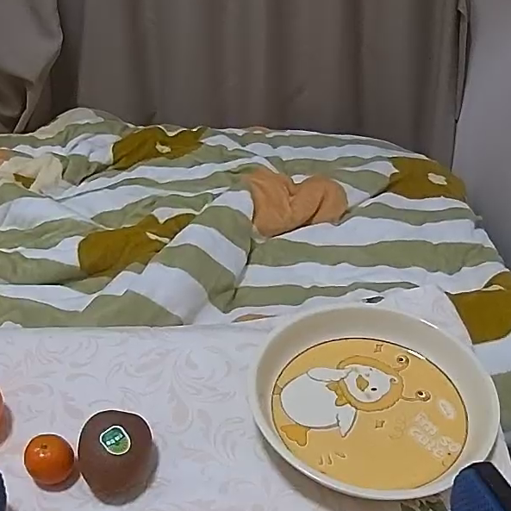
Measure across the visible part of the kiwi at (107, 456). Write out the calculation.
True span ≈ 5.3 cm
Edge pixels: (77, 456), (154, 456)
Span in the image = 154 - 77 = 77 px
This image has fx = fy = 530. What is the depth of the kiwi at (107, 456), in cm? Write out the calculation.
Distance = focal length * true span / span in the image = 530 * 5.3 / 77 = 36.5 cm
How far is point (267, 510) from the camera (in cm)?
35.0
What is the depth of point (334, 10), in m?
1.248
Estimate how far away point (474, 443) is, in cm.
36.3
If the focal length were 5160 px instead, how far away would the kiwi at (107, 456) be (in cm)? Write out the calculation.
Distance = focal length * true span / span in the image = 5160 * 5.3 / 77 = 355.2 cm
